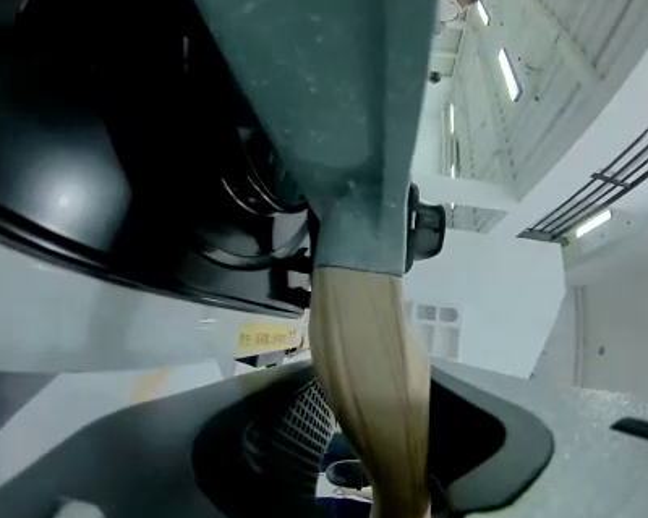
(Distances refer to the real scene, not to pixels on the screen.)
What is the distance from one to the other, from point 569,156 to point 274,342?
2520mm

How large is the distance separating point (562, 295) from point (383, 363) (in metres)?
4.162

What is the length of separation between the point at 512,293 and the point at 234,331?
11.866 feet

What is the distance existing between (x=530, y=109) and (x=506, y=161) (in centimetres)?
81.0

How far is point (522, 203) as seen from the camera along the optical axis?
2117 mm

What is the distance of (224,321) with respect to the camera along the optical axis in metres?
0.110

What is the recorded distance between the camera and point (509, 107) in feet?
8.362

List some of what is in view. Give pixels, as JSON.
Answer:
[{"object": "grey metal bracket", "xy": [328, 44]}, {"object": "wooden handle", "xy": [371, 433]}]

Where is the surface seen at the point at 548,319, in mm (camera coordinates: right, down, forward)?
(3000, 907, 2460)

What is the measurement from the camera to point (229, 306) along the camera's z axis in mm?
112

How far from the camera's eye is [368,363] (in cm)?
7.2

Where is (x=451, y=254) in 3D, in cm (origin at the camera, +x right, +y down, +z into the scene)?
(169.7, -4.0, 299.8)

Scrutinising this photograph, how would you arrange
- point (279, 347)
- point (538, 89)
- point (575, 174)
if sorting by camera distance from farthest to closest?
1. point (538, 89)
2. point (575, 174)
3. point (279, 347)

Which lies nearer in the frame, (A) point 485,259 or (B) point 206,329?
(B) point 206,329

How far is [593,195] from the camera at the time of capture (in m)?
1.741

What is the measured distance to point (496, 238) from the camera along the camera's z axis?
295.3 cm

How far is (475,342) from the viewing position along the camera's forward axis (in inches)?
101.71
